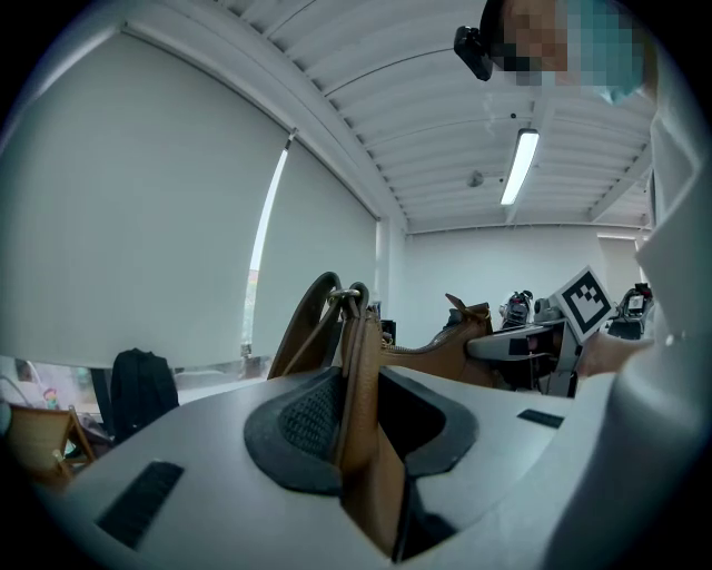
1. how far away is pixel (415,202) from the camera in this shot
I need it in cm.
261.1 cm
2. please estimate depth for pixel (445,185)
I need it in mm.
2099 mm
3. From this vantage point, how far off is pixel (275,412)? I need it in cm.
5.0 cm
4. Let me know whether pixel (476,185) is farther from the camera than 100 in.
no
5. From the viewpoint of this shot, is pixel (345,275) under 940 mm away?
no
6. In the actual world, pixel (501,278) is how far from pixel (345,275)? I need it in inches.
106.5 in
